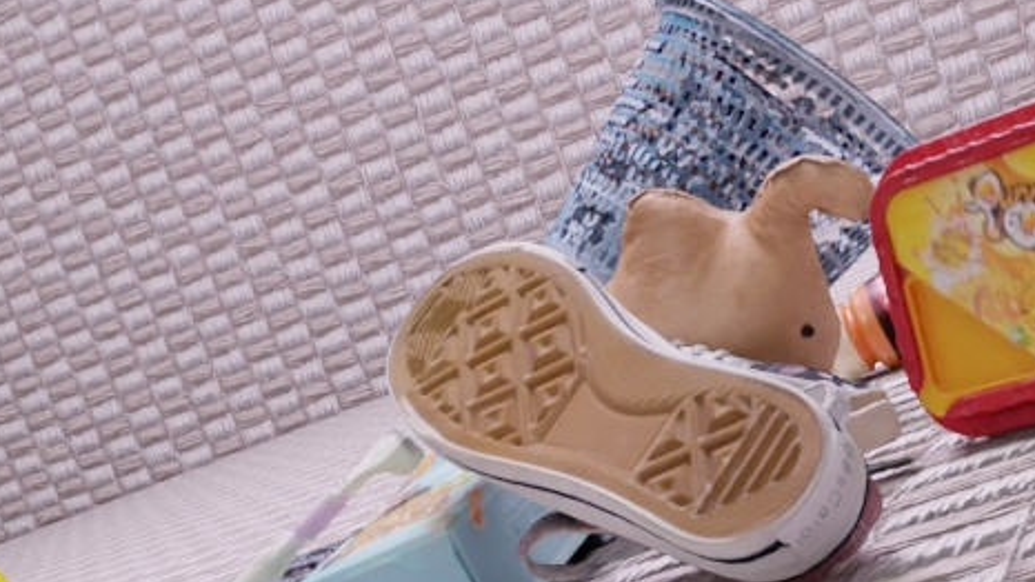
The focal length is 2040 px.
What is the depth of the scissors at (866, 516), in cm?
84.6
